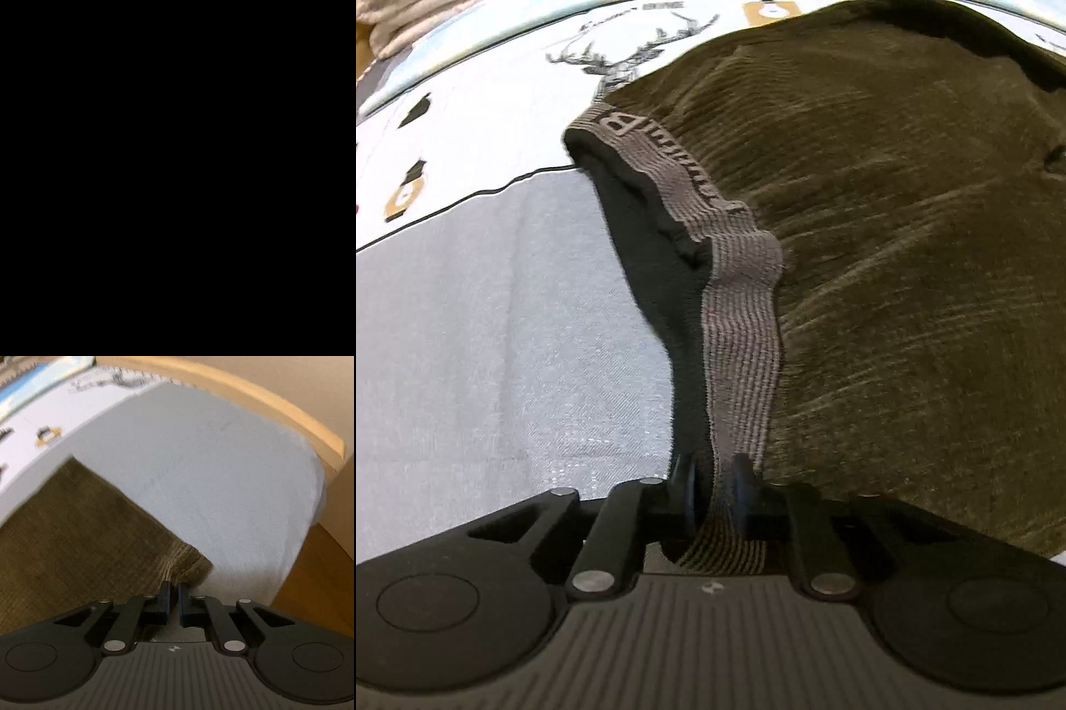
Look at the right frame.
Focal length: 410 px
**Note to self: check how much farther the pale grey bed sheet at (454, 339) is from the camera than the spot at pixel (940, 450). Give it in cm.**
9.9

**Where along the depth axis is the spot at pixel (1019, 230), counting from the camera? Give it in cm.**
15.7

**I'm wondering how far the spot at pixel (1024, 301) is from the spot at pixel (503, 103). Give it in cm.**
45.7

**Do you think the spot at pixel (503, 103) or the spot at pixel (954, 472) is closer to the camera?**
spot at pixel (954, 472)

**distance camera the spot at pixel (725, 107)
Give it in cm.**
19.8

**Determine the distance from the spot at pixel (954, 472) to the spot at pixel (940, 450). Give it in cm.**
1.1

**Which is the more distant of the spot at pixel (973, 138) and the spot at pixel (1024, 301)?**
spot at pixel (973, 138)

